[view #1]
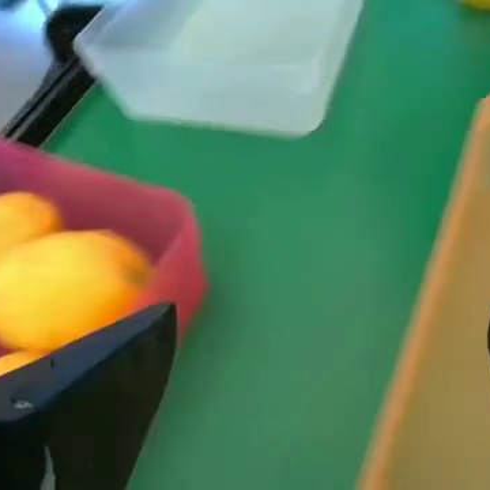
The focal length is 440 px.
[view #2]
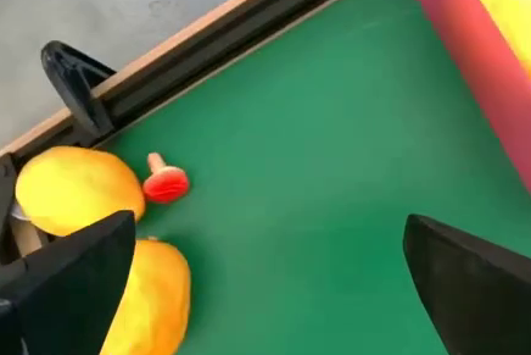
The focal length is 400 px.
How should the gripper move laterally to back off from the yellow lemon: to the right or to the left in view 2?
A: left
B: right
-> B
